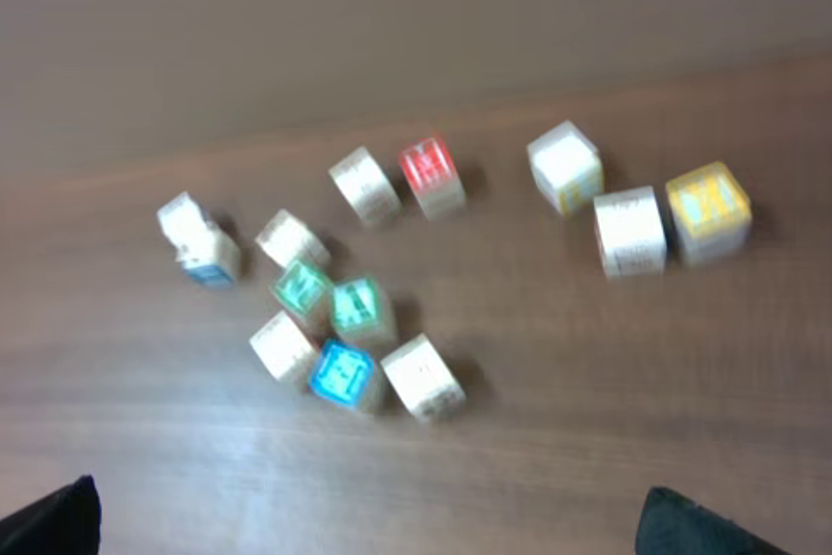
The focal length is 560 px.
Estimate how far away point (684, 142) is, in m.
0.34
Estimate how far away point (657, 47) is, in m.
0.35
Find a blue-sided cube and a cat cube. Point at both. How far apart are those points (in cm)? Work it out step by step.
Blue-sided cube: pixel (345, 371), depth ≈ 32.3 cm
Cat cube: pixel (627, 216), depth ≈ 29.9 cm
Offset across the image ≈ 17.5 cm
Depth offset = 32.3 - 29.9 = 2.4 cm
Straight-line distance = √(offset across the image² + depth offset²) = √(17.5² + 2.4²) = 17.7 cm
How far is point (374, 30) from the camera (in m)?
0.36
